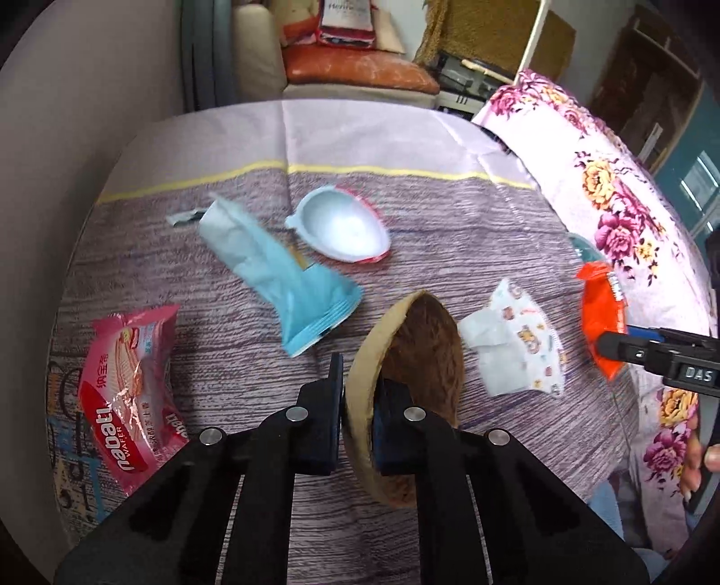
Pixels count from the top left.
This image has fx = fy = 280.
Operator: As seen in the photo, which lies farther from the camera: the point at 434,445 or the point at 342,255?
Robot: the point at 342,255
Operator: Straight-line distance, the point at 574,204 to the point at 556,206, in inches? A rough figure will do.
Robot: 2 inches
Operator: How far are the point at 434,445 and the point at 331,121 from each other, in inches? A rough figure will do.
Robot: 15 inches
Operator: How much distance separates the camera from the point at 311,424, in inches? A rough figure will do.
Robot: 3 inches
